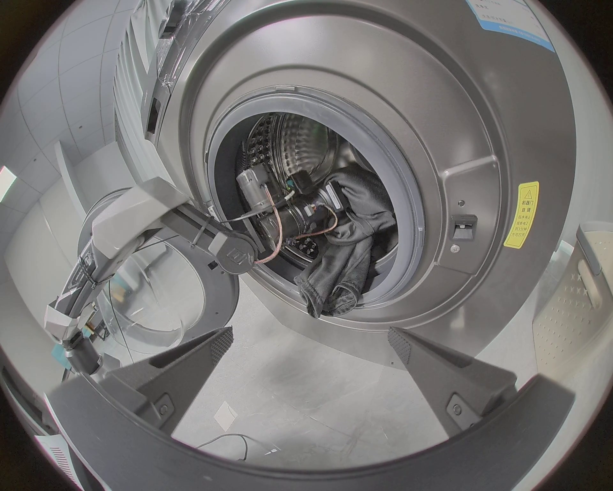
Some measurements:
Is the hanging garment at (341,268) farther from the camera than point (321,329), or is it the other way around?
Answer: Point (321,329) is further.
